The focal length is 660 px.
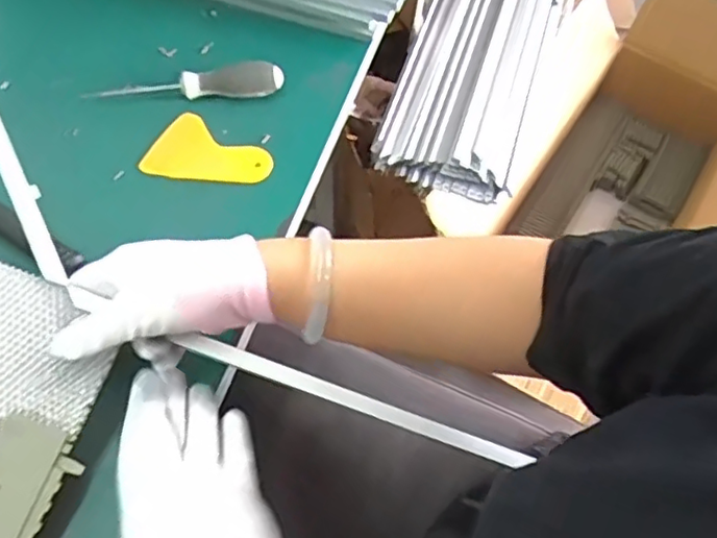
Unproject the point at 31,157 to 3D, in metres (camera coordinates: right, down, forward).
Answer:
(-0.278, -0.094, 0.565)

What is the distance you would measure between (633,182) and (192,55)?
34.56 inches

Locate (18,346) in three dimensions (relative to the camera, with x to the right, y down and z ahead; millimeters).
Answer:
(-219, 50, 427)

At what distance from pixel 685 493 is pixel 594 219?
3.451 ft

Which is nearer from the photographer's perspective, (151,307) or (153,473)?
(153,473)

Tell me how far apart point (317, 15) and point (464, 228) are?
359 mm

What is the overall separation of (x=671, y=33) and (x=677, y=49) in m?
0.04

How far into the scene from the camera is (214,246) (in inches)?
16.82

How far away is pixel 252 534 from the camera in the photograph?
34.1cm

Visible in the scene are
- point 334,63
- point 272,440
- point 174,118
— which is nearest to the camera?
point 272,440

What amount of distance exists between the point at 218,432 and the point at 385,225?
782 millimetres

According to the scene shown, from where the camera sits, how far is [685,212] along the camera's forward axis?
47.93 inches

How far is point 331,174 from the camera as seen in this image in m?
1.24

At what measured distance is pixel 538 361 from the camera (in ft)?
1.35

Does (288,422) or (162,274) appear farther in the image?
(288,422)

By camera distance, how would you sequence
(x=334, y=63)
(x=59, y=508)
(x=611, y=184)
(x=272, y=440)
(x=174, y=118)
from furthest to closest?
(x=611, y=184)
(x=334, y=63)
(x=174, y=118)
(x=272, y=440)
(x=59, y=508)

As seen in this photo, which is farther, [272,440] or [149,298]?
[272,440]

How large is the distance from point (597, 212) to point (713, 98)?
283 millimetres

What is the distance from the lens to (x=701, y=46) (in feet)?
3.67

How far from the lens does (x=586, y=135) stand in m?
1.20

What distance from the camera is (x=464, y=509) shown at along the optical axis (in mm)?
526

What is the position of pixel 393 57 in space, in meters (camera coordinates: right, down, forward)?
(0.079, -0.475, 1.496)

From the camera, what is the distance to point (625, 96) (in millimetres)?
1302
